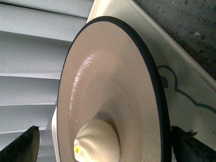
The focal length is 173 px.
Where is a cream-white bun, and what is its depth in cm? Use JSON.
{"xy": [97, 148], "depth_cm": 16.1}
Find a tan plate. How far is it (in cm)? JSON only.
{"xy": [121, 73], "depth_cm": 16.5}
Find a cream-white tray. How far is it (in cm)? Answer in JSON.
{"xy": [190, 91], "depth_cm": 12.6}
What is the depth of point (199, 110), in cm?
12.0
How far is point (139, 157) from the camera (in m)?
0.14
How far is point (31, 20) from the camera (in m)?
0.30
